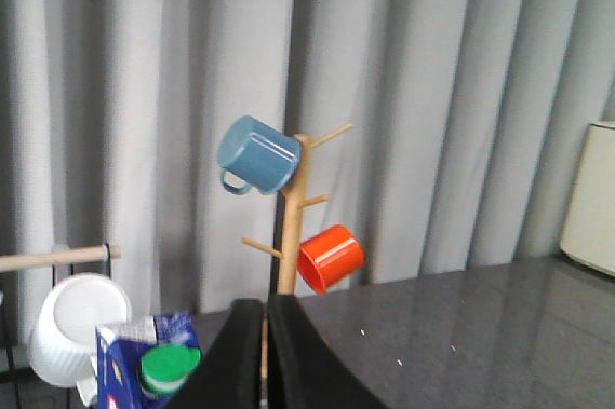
I want to know how far the cup at x=256, y=152 is from the camera.
Answer:
0.558m
Give me the width of the cup at x=256, y=152, please.
Answer:
0.088m
